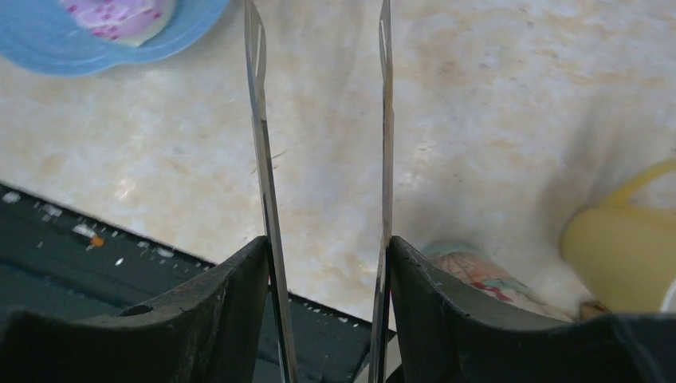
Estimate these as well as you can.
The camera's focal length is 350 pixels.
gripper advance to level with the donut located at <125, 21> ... 13.2cm
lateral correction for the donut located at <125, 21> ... Left by 12.4cm
